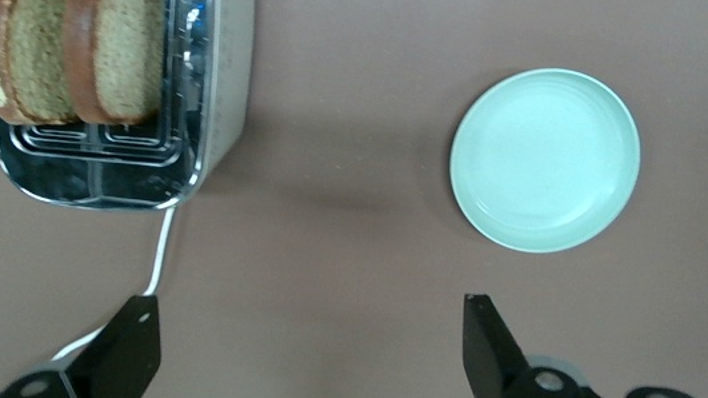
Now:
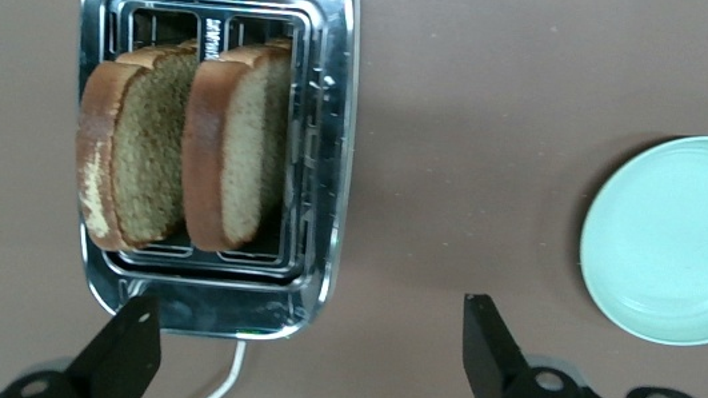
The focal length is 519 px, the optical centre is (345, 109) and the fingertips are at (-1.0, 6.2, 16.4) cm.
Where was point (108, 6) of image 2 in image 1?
out of view
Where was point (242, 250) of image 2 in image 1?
[126, 132]
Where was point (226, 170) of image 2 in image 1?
[99, 51]
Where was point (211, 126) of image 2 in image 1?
[84, 13]
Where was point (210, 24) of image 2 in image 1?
out of view
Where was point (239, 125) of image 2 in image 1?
[114, 20]
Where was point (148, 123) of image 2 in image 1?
[43, 21]
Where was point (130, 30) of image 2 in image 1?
out of view
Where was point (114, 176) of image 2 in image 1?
[9, 54]
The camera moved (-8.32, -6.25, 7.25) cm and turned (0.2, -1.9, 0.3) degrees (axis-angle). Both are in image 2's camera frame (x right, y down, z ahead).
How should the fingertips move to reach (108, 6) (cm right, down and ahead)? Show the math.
In image 1: out of view, so can't triangulate
Depth by eye ≈ 27.6 cm
Right of the camera ≈ -12.7 cm
Down from the camera ≈ -5.6 cm
Offset = (right, down, depth) − fingertips = (-12.7, -5.6, 27.6) − (-1.0, 6.2, 16.4) = (-11.7, -11.8, 11.2) cm
Would the fingertips close on that exact spot? no
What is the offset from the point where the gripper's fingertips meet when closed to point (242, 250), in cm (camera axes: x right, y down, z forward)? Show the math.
In image 1: (126, 132)
Lens distortion: small
Without the rotation = (126, 132) rotated by (-0.2, 1.9, -0.3) degrees = (146, 135)
Shift in y = 135 − 250 = -115 px
Pixels from centre = 135 − 109 = 26 px
Depth = (focal length × move down − pixels from centre × move ahead) / shift = (519 × (-6.25) − 26 × 7.25) / (-115) = (-3243.75 − 188.5) / (-115) = -3432.25 / (-115) = 29.8 cm
Right of the camera = (x − centre x) × depth / focal length = (242 − 345) × 29.8 / 519 = -5.9 cm
Down from the camera = (y − centre y) × depth / focal length = (250 − 109) × 29.8 / 519 = 8.1 cm
Offset = (right, down, depth) − fingertips = (-5.9, 8.1, 29.8) − (-1.0, 6.2, 16.4) = (-4.9, 1.9, 13.4) cm
Would the fingertips close on that exact spot? no
